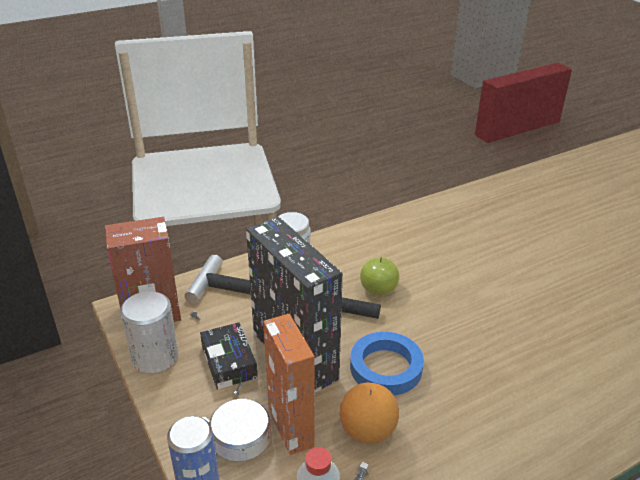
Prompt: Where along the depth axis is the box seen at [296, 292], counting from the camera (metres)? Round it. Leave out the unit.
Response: 0.9

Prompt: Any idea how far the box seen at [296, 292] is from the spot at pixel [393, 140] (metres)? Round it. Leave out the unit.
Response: 2.5

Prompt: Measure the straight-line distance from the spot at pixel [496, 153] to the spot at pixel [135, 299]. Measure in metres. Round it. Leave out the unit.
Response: 2.5

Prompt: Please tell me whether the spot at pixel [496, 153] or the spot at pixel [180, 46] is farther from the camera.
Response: spot at pixel [496, 153]

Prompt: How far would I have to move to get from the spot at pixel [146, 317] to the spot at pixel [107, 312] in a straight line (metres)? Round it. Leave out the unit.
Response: 0.2

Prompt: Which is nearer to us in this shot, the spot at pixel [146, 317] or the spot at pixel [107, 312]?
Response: spot at pixel [146, 317]

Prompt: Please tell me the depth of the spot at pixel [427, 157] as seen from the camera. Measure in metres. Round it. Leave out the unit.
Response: 3.2

